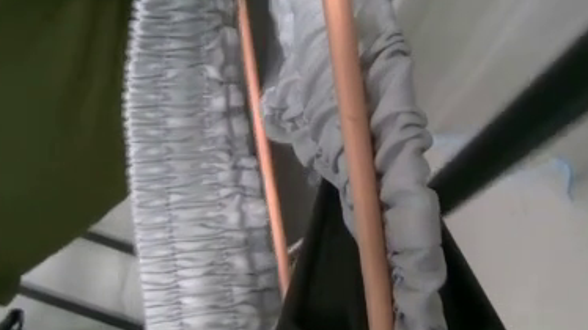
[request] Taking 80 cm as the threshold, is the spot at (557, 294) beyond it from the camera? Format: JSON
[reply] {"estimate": true}
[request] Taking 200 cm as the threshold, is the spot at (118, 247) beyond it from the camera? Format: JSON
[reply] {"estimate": false}
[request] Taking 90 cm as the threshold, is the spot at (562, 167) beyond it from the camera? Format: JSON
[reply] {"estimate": true}
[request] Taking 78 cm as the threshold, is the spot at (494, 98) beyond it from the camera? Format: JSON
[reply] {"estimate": true}
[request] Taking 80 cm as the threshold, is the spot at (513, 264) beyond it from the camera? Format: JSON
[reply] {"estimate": true}
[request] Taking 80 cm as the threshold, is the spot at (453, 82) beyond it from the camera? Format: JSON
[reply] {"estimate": true}
